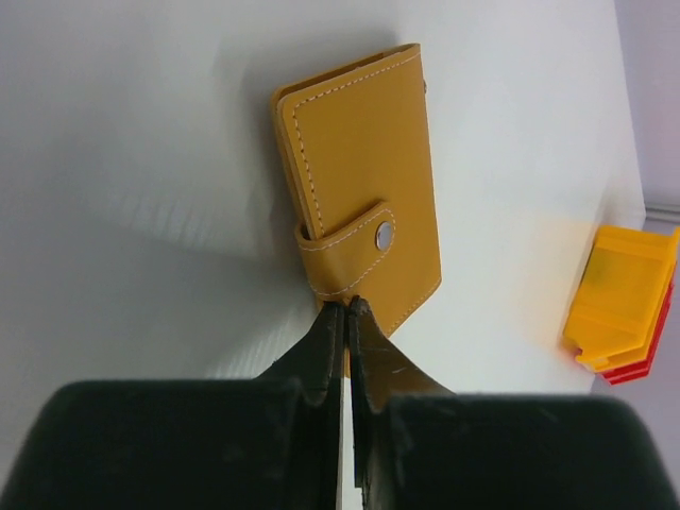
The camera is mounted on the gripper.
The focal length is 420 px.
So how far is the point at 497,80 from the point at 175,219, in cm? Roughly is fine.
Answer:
19 cm.
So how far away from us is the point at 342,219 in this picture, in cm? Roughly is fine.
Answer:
13 cm.
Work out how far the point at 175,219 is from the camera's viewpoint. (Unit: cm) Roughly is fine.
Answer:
11 cm.
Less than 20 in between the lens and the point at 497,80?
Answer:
Yep.
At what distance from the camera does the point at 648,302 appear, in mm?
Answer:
453 mm.
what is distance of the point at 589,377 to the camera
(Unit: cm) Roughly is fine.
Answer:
74 cm.
